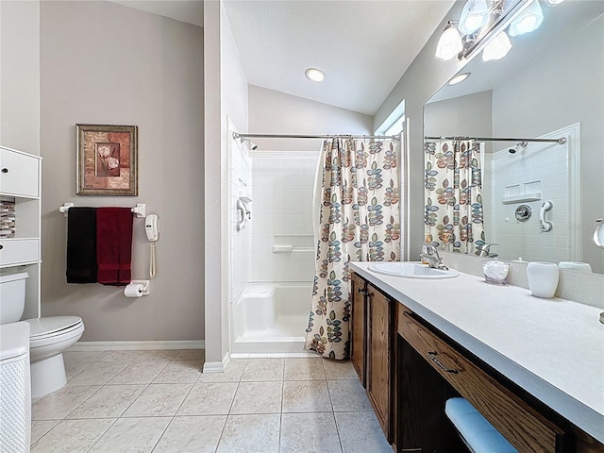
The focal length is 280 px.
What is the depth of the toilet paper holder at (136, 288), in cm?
238.1
